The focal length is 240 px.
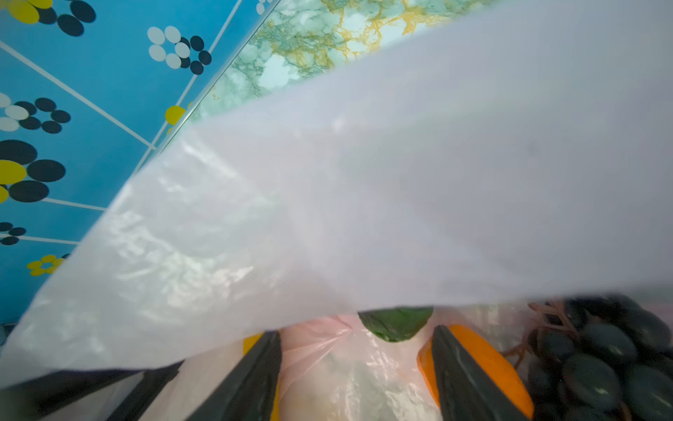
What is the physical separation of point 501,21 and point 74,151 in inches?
19.06

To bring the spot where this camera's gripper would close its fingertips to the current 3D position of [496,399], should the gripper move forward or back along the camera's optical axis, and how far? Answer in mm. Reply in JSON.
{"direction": "back", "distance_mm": 30}

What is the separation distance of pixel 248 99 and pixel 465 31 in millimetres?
230

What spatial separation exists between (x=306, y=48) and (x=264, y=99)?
0.07 meters

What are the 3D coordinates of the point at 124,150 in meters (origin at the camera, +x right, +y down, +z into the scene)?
(-0.301, -0.069, 0.312)

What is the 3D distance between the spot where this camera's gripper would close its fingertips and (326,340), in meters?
0.09

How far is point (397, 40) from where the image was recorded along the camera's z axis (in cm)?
23.5

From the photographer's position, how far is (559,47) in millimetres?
194

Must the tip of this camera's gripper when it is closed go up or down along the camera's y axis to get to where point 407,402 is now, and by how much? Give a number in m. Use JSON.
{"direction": "down", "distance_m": 0.067}

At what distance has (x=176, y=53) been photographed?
1.006 ft

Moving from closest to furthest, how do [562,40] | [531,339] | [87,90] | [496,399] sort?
[496,399]
[531,339]
[562,40]
[87,90]

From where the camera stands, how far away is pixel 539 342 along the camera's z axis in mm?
129

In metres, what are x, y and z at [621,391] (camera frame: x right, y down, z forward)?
(0.111, 0.071, 0.095)

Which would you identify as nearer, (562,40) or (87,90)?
(562,40)

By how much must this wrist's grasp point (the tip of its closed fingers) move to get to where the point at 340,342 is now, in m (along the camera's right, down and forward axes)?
(-0.007, 0.042, 0.075)

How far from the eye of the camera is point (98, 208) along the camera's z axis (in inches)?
12.65

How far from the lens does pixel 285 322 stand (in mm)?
190

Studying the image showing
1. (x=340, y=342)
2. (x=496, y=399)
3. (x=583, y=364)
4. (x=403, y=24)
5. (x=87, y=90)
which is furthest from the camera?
(x=87, y=90)

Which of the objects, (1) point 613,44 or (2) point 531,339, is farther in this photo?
(1) point 613,44

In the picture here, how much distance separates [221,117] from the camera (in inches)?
10.59

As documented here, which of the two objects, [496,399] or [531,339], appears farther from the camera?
[531,339]

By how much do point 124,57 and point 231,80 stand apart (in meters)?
0.12

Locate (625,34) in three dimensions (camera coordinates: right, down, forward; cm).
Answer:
(21.7, -12.6, 18.4)

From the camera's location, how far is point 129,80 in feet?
0.94

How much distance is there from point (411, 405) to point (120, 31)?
43.9cm

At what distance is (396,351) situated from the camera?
160 mm

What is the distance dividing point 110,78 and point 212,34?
13.1 centimetres
